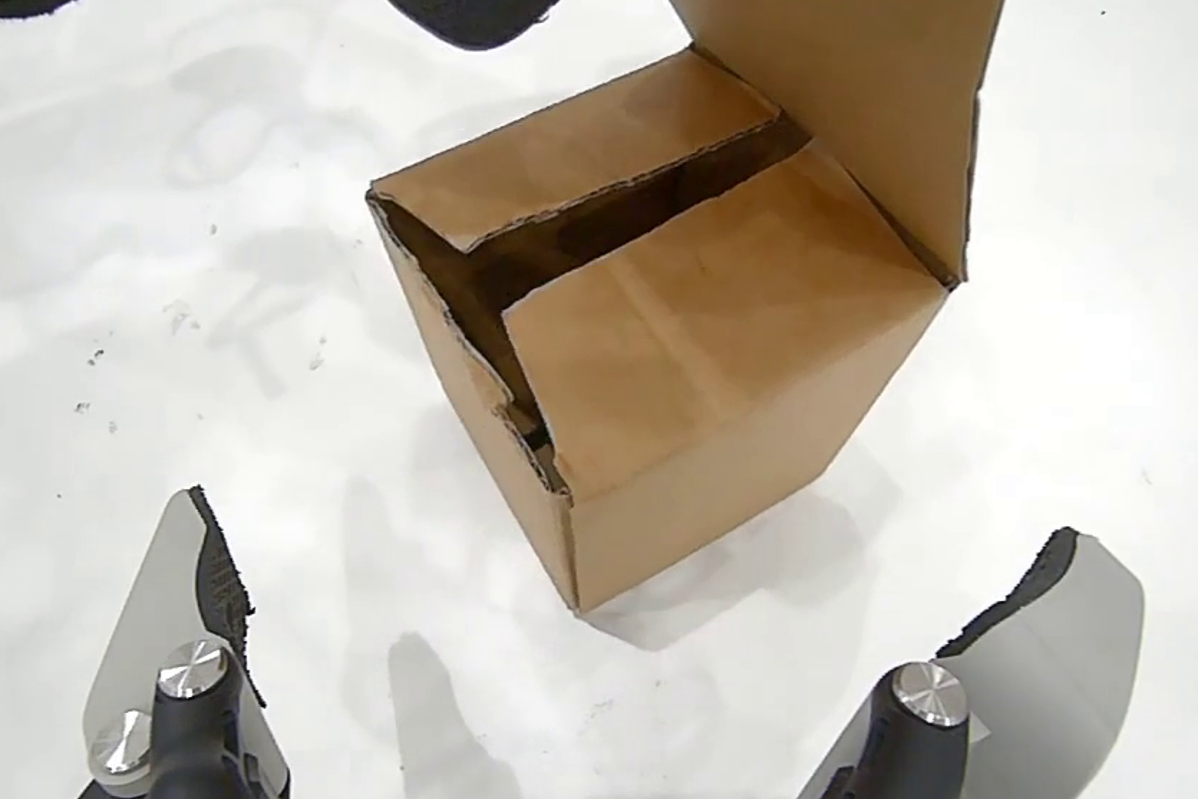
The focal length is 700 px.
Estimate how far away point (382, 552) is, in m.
0.203
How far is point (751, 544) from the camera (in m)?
0.185
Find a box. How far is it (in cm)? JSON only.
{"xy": [672, 283], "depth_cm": 12.2}
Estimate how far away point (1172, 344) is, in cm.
18.5
